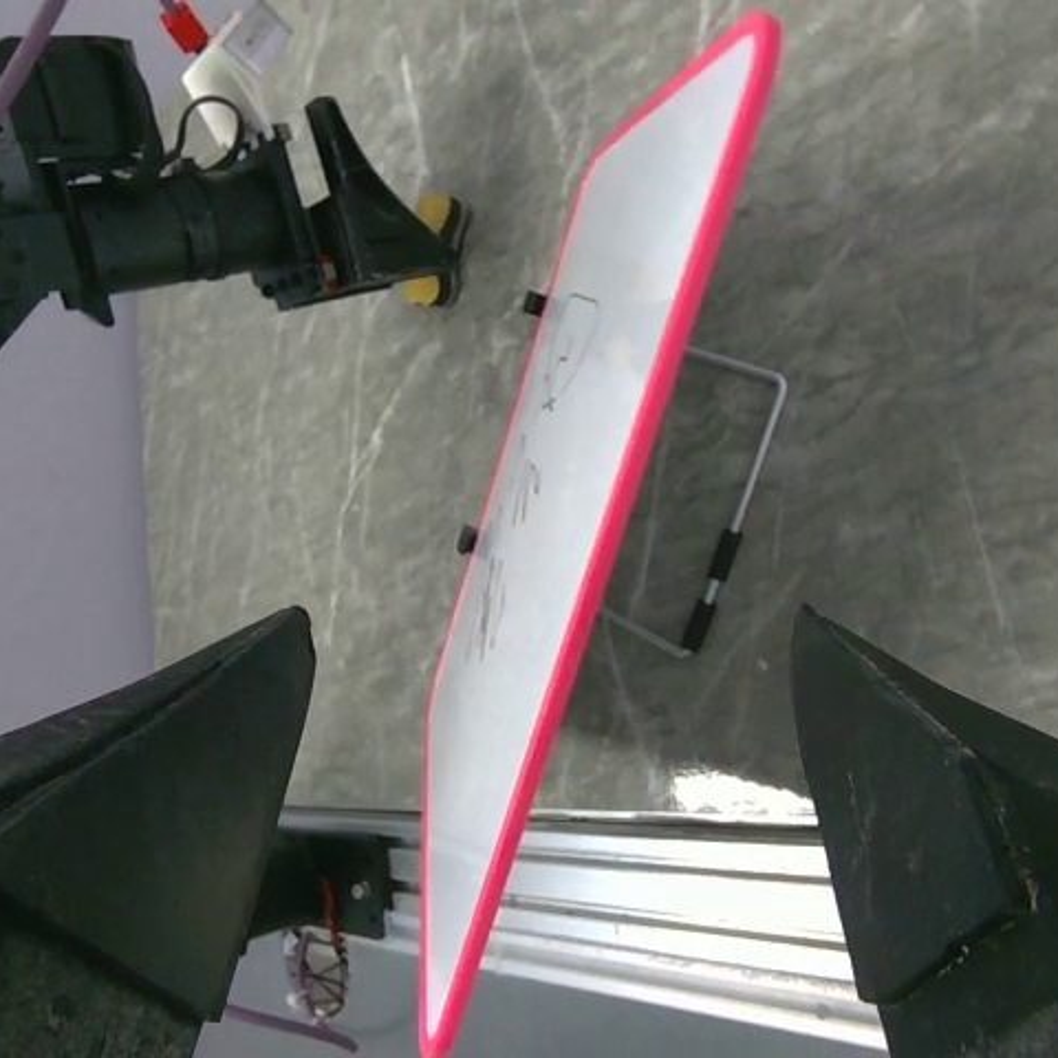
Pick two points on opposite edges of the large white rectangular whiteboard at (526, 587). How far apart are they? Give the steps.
Real size ≈ 34.4 cm
Opposite edges: (422, 901), (703, 54)
Apparent size = √((703 - 422)² + (901 - 54)²) = 892 px
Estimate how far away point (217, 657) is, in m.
0.118
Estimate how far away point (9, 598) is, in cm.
81.5
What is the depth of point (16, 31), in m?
0.793
